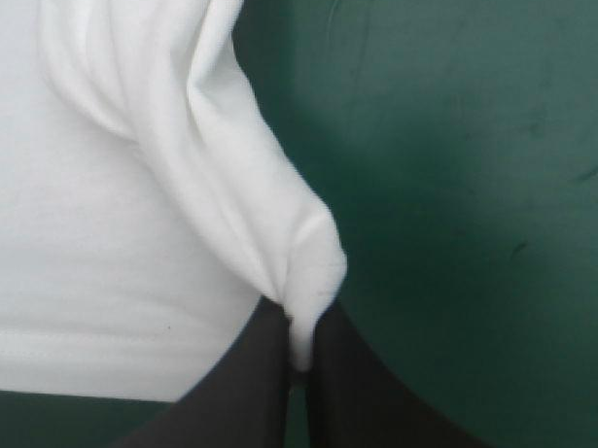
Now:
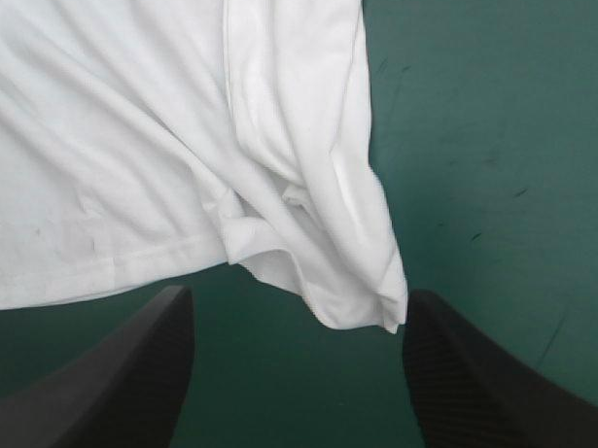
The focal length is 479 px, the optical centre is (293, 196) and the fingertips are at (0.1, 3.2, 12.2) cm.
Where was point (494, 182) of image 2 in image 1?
[541, 161]
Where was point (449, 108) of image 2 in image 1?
[454, 47]
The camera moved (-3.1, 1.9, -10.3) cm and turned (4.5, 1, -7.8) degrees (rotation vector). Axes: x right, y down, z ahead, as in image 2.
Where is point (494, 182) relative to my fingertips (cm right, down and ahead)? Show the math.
Match in image 1: (541, 161)
Lens distortion: small
With the camera's turn undone = (541, 161) rotated by (-4.5, -1, 7.8) degrees = (530, 232)
Disparity in y = 232 - 182 = 50 px
Pixels from centre = 232 - 196 = 36 px
Depth = (focal length * move down - pixels from centre * move ahead) / disparity = (479 * 1.9 - 36 * (-10.3)) / 50 = (910.1 - (-370.8)) / 50 = 1280.9 / 50 = 25.6 cm
Right of the camera = (x - centre x) * depth / focal length = (494 - 293) * 25.6 / 479 = 10.7 cm
Down from the camera = (y - centre y) * depth / focal length = (182 - 196) * 25.6 / 479 = -0.7 cm
From the fingertips = (right, down, depth) - fingertips = (10.7, -0.7, 25.6) - (0.1, 3.2, 12.2) = (10.6, -3.9, 13.4) cm
Between the fingers? no
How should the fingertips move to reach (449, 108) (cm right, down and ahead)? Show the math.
Match in image 1: (454, 47)
Lens distortion: small
With the camera's turn undone = (454, 47) rotated by (-4.5, -1, 7.8) degrees = (458, 110)
Disparity in x = 458 - 449 = 9 px, too small to triangulate
Depth by eye: about 26.7 cm
Right of the camera = (x - centre x) * depth / focal length = (449 - 293) * 26.7 / 479 = 8.7 cm
Down from the camera = (y - centre y) * depth / focal length = (108 - 196) * 26.7 / 479 = -4.9 cm
From the fingertips = (right, down, depth) - fingertips = (8.7, -4.9, 26.7) - (0.1, 3.2, 12.2) = (8.6, -8.1, 14.5) cm
Between the fingers? no
